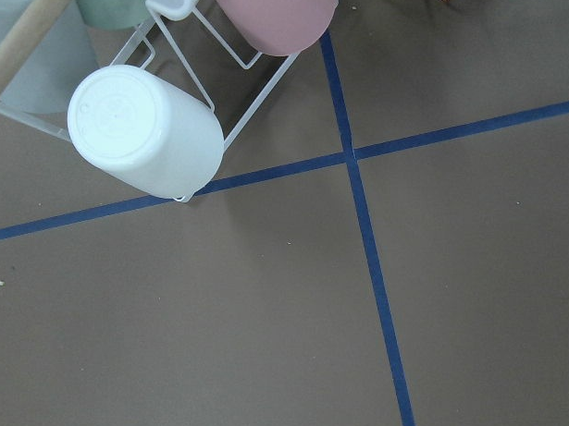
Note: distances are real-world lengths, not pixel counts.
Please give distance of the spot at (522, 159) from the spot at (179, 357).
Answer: 343 mm
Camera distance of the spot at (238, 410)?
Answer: 378 mm
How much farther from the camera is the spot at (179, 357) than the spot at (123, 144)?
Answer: 157 mm
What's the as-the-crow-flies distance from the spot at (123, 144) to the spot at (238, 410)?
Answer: 262 mm
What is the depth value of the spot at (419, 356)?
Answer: 361 mm
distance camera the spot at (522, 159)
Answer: 360 mm
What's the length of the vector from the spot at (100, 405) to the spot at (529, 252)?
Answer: 401 mm
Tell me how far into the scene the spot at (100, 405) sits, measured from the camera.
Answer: 393 mm
